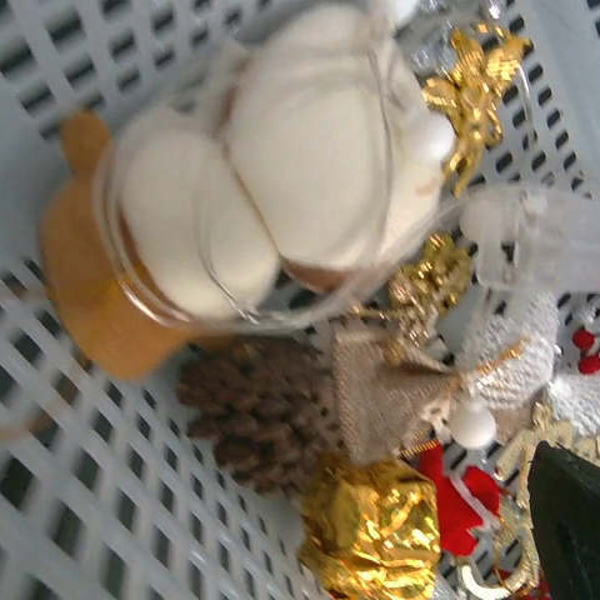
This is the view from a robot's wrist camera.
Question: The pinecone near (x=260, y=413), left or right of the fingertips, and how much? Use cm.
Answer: Left by 1.4 cm

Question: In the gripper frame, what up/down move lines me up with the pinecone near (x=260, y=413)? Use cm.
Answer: Down by 3.0 cm

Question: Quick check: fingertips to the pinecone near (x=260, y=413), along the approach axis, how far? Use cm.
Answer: 5.7 cm

